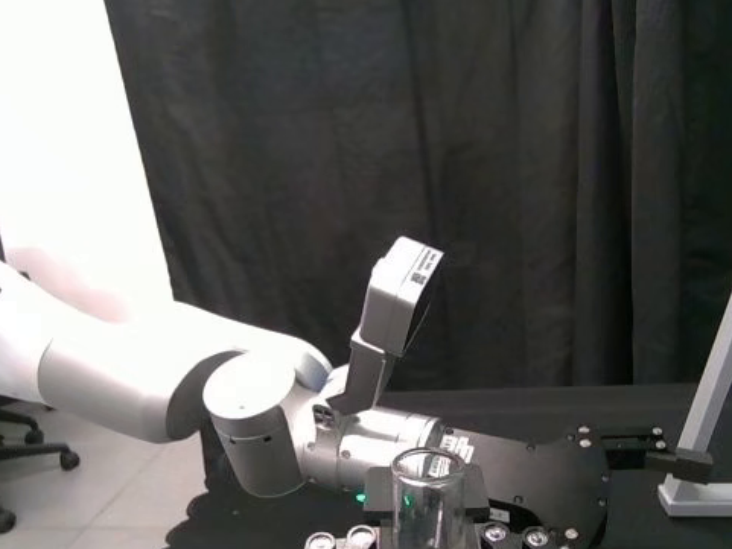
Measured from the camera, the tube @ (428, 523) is 0.144 metres away.
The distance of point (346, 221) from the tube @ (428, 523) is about 1.135 metres.
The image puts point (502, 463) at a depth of 0.335 metres.
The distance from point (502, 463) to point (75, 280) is 2.528 metres.
